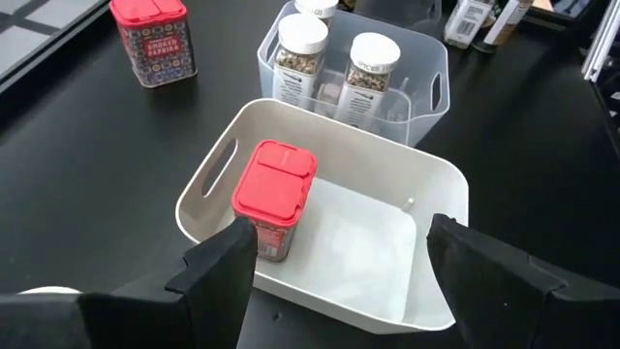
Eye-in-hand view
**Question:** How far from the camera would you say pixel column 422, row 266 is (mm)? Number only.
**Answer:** 270

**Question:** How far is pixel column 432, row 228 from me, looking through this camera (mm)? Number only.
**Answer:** 101

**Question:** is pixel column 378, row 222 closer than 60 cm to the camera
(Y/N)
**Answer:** Y.

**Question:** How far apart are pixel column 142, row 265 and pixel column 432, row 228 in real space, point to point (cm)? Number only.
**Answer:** 24

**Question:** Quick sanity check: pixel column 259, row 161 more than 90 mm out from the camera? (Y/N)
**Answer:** Y.

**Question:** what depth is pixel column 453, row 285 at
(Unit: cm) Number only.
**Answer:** 9

